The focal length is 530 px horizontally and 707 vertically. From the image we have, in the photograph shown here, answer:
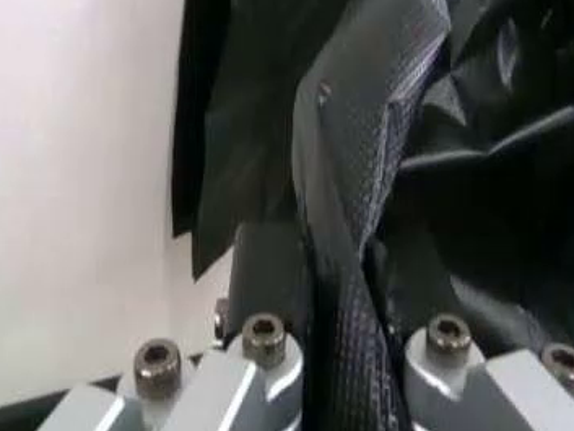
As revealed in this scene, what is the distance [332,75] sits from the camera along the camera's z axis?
11.8 cm

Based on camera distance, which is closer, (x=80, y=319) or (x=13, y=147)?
(x=13, y=147)

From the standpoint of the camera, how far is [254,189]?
0.417 metres

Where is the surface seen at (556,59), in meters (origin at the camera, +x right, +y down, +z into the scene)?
(0.078, -0.034, 0.153)

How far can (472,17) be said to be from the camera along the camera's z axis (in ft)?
0.430

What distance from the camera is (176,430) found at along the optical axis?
0.070 m

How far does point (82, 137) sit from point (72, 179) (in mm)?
29

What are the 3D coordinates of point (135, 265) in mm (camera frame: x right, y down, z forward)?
(-130, 33, 452)

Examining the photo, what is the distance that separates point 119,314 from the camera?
0.473 meters

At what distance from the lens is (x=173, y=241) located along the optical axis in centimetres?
45.8

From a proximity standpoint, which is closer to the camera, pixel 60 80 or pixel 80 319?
pixel 60 80

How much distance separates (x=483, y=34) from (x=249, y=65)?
22.4cm

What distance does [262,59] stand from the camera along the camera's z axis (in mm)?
351

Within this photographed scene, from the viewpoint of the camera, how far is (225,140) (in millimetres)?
363

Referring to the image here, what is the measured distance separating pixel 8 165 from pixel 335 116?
31.2cm

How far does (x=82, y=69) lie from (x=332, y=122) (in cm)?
27.7

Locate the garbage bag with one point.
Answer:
(526, 126)
